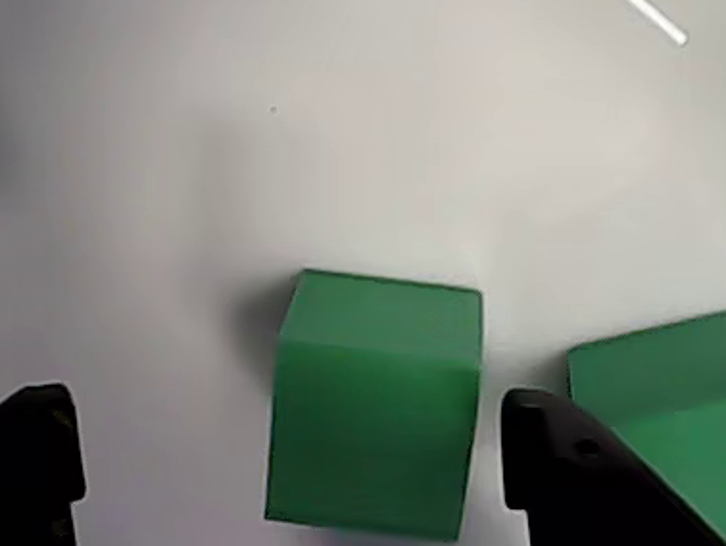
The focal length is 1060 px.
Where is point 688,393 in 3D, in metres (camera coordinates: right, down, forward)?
(0.035, 0.013, 0.108)

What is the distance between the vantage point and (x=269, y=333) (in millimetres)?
126

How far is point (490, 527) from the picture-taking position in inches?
5.26

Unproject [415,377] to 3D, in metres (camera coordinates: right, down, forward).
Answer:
(0.005, 0.011, 0.106)

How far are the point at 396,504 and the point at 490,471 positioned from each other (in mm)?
24

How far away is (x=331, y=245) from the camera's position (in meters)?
0.12

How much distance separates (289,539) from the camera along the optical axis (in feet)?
0.46

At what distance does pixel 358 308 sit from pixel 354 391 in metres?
0.01

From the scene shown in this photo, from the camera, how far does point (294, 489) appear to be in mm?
111

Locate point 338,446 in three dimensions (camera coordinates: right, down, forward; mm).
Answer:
(-3, 18, 109)

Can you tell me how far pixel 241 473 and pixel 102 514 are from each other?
23mm

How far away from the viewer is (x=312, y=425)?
0.357 ft

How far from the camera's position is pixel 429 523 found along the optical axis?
0.360ft

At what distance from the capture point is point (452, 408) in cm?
10.7

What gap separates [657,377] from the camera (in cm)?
11.3
